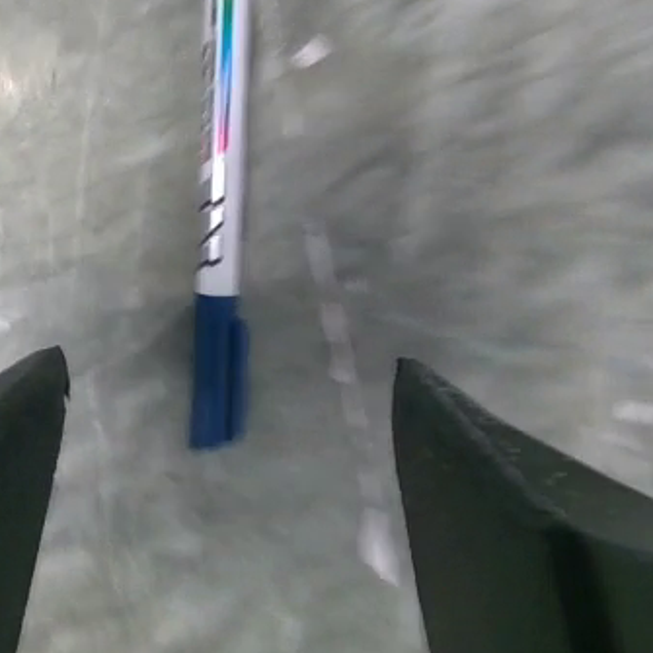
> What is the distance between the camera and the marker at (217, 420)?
8.0 inches
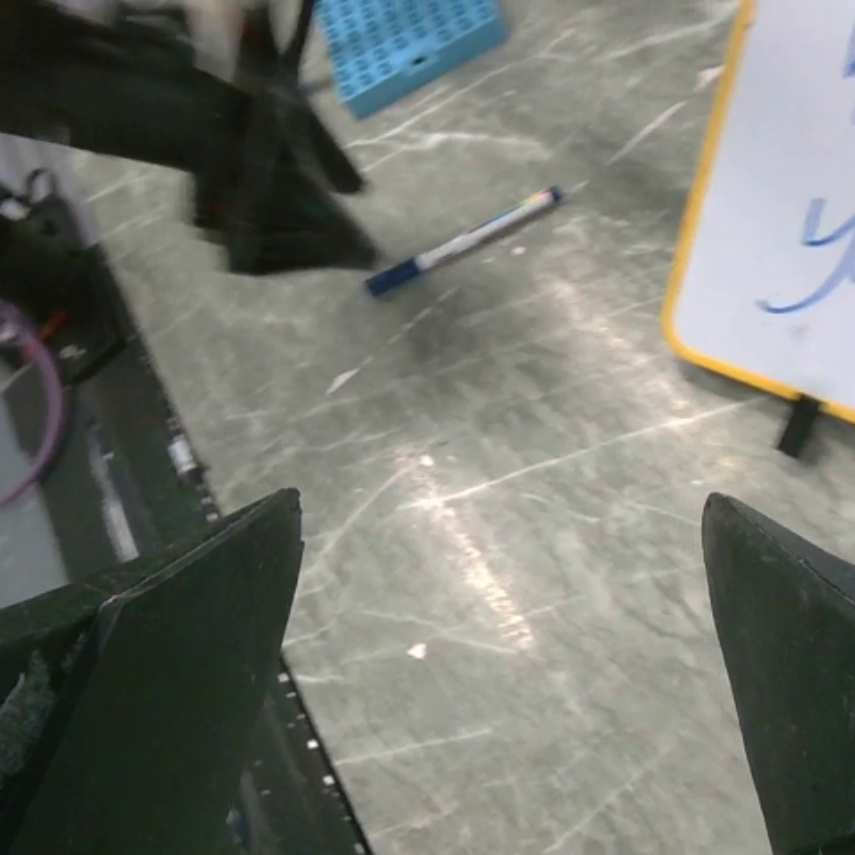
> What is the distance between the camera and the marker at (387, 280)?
18.2 inches
